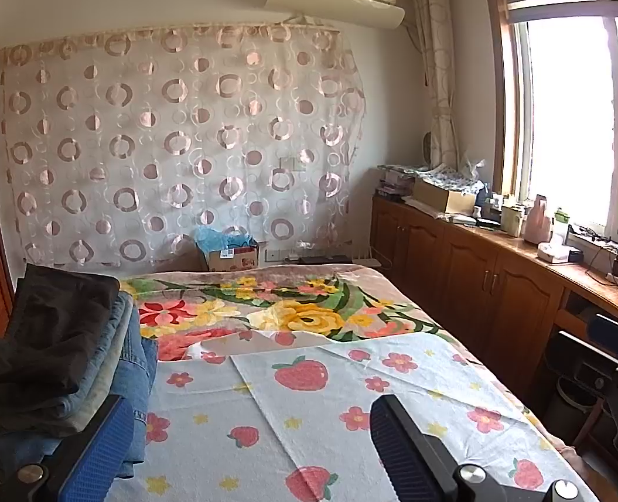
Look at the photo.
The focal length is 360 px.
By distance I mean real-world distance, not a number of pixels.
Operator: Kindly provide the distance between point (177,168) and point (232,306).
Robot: Straight line: 110.7 cm.
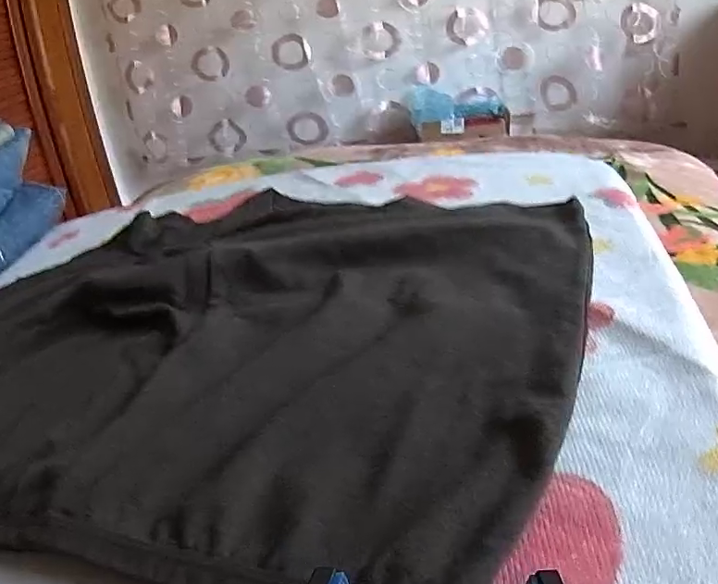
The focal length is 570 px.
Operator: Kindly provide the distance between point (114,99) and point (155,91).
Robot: Straight line: 20.6 cm.
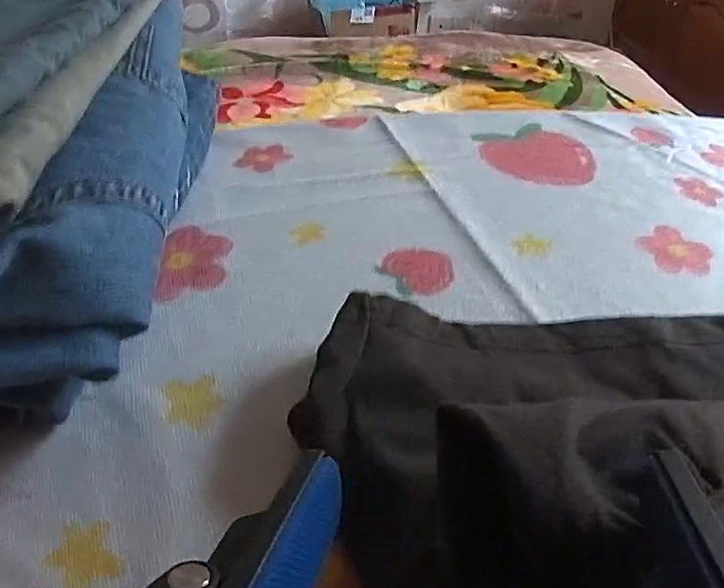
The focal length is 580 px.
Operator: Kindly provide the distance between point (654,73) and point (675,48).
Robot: Straight line: 15.1 cm.
